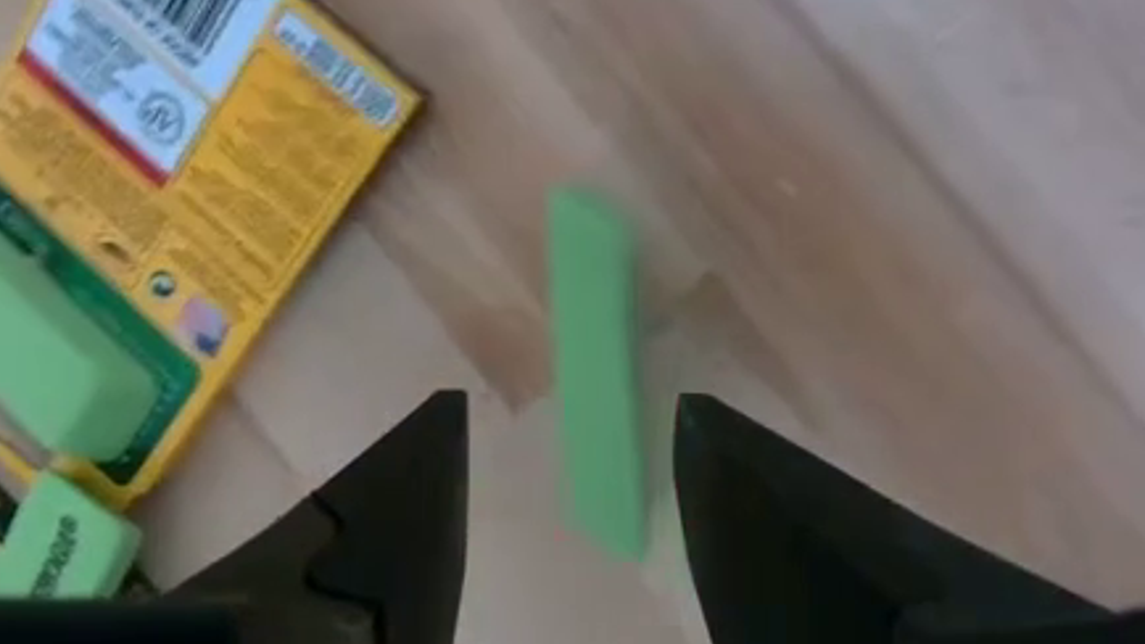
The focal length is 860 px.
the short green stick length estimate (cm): 6
